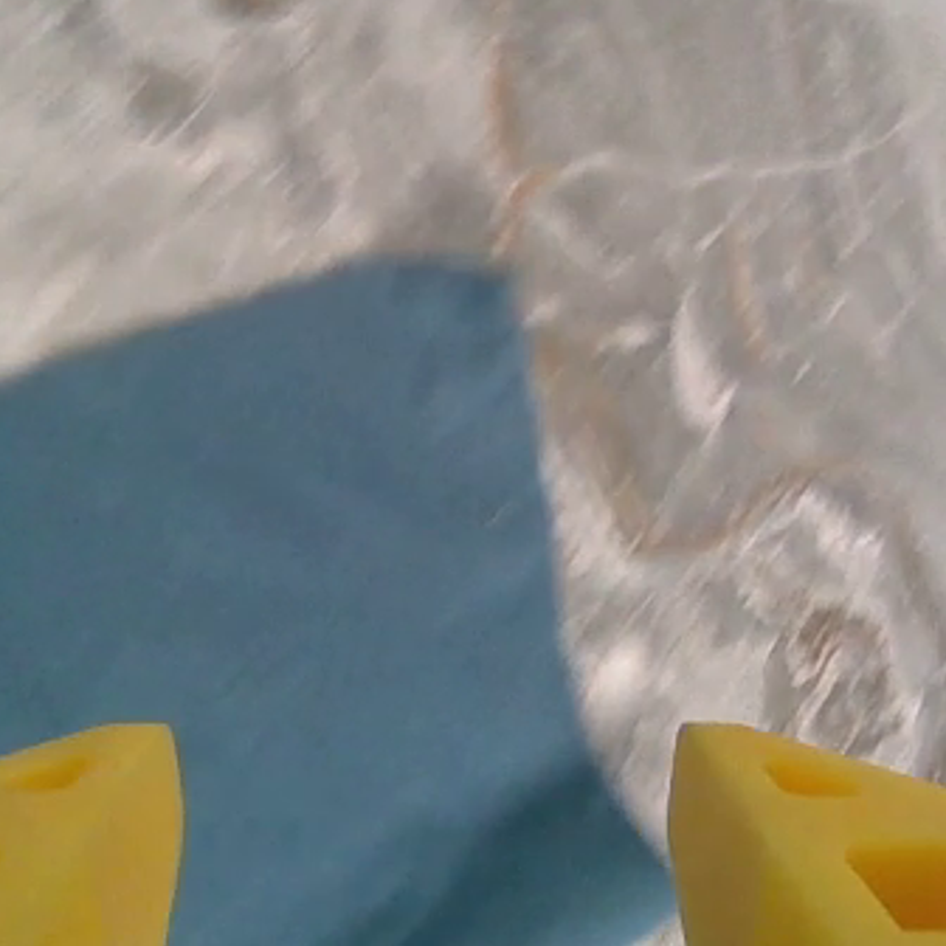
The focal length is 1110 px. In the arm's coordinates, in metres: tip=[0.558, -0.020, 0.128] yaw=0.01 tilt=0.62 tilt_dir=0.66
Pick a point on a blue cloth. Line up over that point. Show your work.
Blue cloth: at (201, 544)
Where the gripper would land: (115, 538)
Offset right in the picture ≈ 0.015 m
Offset up in the picture ≈ -0.002 m
Picture right, in the arm's axes = (cos(yaw), sin(yaw)) = (cos(0.01), sin(0.01)) = (1.000, 0.010)
Picture up, in the arm's axes = (-sin(yaw), cos(yaw)) = (-0.010, 1.000)
Move = offset right × picture right + offset up × picture up = 0.015 × (1.000, 0.010) + (-0.002) × (-0.010, 1.000) = (0.015, -0.002) m
New position = tip + move = (0.558, -0.020) + (0.015, -0.002) = (0.573, -0.022) m
Length of the move = √(0.015² + (-0.002)²) = 0.015 m
Lined up already (within 0.02 m)? 0.015 < 0.02, so yes
